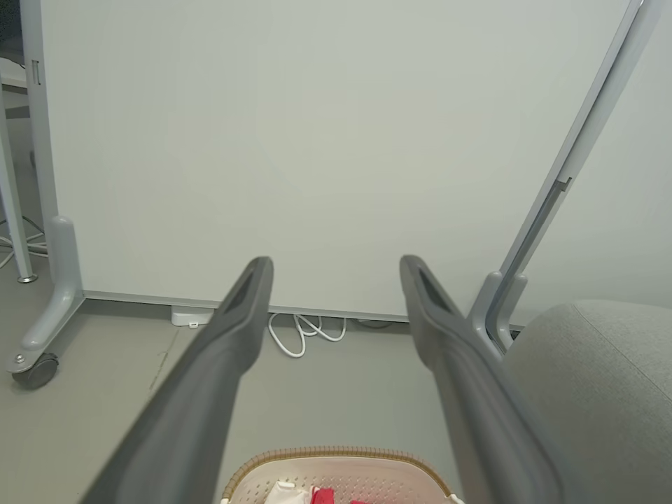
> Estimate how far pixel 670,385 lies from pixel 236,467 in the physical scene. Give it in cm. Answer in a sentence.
Measured point to point, pixel 236,467 and pixel 670,385 are 63.3 cm apart.
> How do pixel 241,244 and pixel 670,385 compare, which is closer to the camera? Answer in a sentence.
Of the two, pixel 241,244 and pixel 670,385, the one nearest the camera is pixel 670,385.
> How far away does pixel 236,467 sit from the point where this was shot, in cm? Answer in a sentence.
The range from the camera to pixel 236,467 is 55.8 cm.
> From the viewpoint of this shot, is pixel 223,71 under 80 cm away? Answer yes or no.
Yes
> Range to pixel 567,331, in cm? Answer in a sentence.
The camera sees pixel 567,331 at a depth of 55.5 cm.
